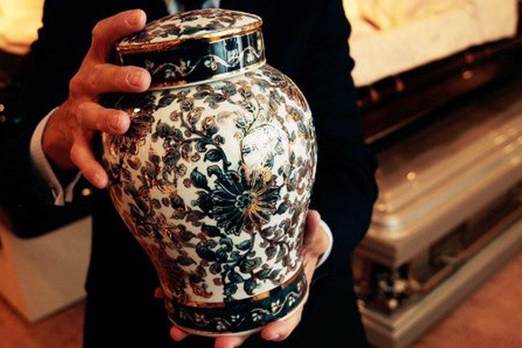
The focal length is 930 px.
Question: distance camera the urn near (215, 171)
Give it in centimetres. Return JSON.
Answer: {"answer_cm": 71.6}

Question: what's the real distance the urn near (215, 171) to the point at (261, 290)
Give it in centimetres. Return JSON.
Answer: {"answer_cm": 12.5}

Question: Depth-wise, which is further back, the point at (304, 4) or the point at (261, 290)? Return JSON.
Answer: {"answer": "point at (304, 4)"}

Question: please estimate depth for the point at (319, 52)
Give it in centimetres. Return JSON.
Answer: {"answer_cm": 96.0}

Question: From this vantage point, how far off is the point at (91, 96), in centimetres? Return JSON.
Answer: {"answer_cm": 74.7}

